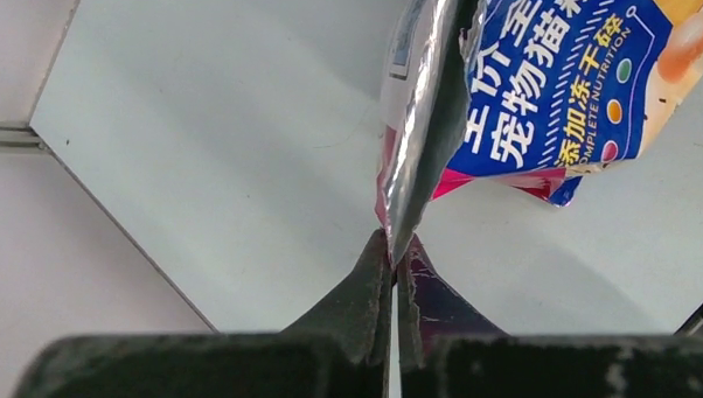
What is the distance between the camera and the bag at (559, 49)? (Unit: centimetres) Approx. 19.2 centimetres
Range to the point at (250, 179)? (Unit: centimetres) Approx. 52.1 centimetres
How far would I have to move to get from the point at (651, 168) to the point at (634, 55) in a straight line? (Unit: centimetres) Approx. 15.9 centimetres
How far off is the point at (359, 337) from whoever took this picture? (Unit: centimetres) Approx. 7.4 centimetres
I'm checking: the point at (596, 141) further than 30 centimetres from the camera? Nope
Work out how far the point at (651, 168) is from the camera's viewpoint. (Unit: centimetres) Approx. 34.3 centimetres
